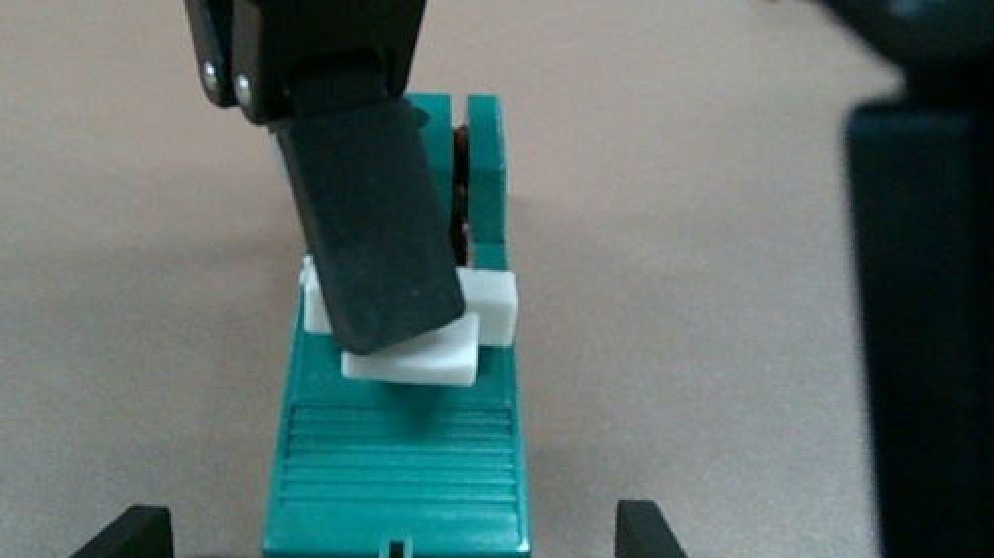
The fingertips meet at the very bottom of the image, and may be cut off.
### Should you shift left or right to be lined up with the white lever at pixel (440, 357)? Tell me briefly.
It's right for the white lever at pixel (440, 357).

